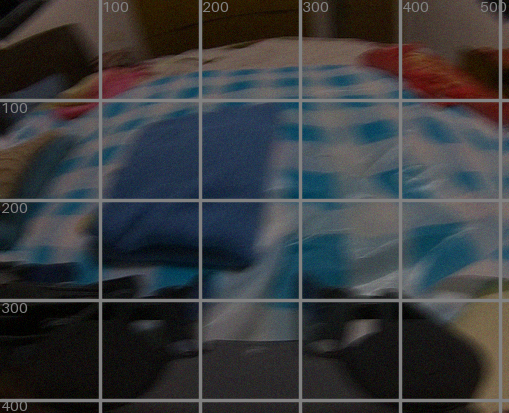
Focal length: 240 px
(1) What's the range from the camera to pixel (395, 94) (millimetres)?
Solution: about 336mm
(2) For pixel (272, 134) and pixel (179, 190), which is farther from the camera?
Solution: pixel (272, 134)
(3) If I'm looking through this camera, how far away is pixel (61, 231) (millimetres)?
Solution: about 226mm
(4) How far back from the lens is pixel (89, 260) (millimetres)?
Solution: about 192mm
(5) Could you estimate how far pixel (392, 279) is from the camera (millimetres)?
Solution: about 148mm
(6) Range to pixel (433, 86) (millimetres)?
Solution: about 360mm
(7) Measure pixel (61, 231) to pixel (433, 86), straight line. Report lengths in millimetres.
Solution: about 738mm
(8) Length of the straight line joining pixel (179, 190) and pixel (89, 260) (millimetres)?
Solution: about 119mm
